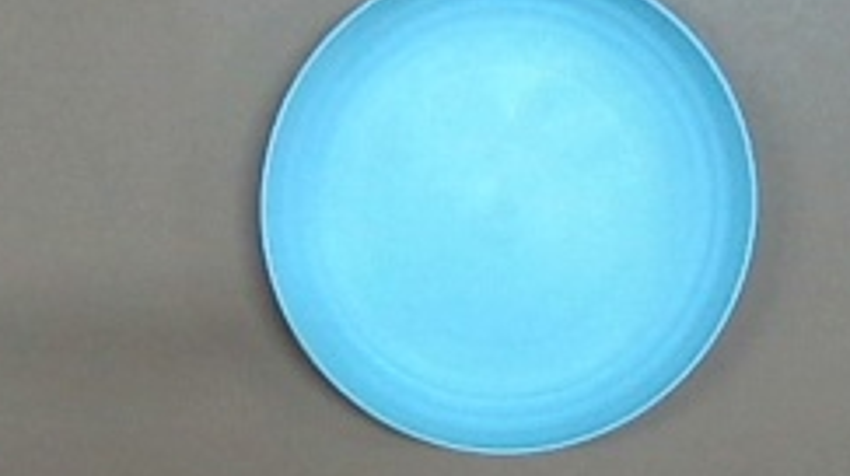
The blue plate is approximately 20.1 cm in width.
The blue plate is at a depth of 55.8 cm.
